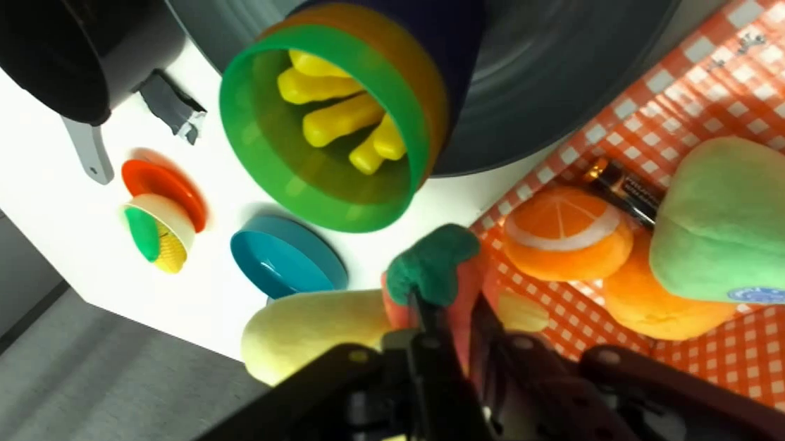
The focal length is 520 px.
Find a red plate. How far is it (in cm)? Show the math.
Pixel: (168, 182)
Edges: (122, 165), (205, 212)
Apparent span = √((205 − 122)² + (212 − 165)²) = 95 px
Physical span ≈ 9.4 cm
Distance from the camera = focal length × physical span ÷ apparent span = 520 × 9.4 ÷ 95 = 51.5 cm
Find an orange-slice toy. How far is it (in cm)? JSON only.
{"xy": [566, 236], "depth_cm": 23.1}
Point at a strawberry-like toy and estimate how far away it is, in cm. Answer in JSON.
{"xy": [470, 277], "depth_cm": 16.1}
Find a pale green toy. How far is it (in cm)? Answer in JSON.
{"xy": [728, 218], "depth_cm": 17.8}
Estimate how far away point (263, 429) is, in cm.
9.6
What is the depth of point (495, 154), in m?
0.251
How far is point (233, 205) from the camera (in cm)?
46.8
